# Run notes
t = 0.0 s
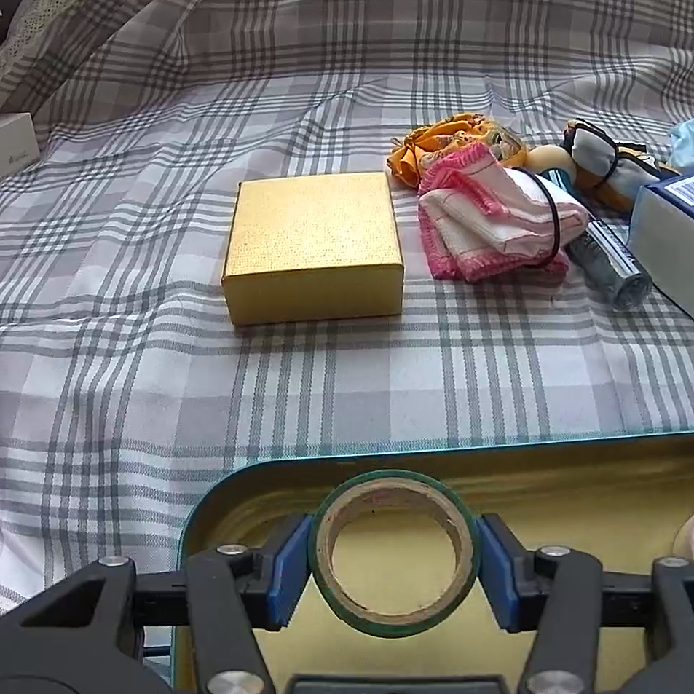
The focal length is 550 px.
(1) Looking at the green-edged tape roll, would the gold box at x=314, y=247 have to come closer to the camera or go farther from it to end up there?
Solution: closer
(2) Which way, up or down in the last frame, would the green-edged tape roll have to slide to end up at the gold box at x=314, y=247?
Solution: up
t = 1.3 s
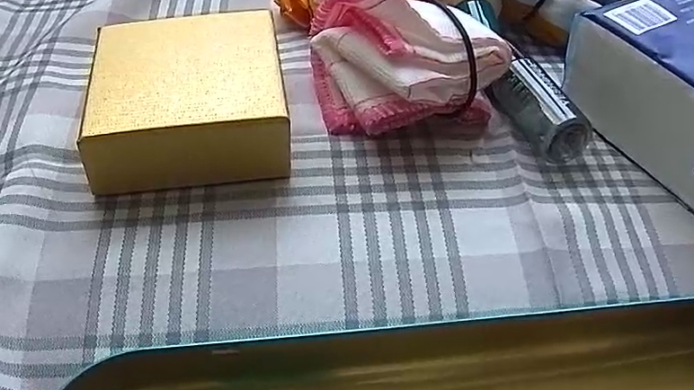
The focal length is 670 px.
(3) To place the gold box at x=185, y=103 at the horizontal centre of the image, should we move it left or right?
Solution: right
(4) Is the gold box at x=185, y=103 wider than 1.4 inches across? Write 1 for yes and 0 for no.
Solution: 1
